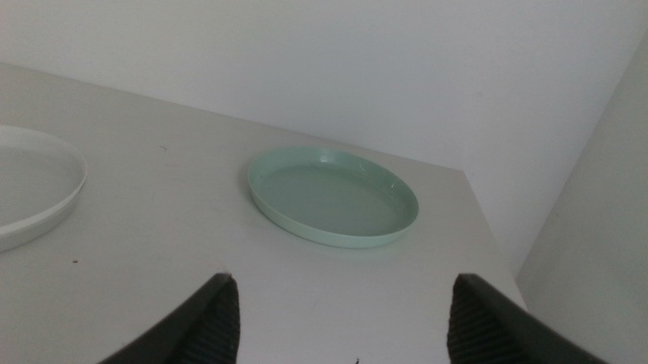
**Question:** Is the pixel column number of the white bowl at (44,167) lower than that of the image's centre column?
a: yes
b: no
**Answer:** a

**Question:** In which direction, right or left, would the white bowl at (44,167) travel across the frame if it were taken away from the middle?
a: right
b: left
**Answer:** b

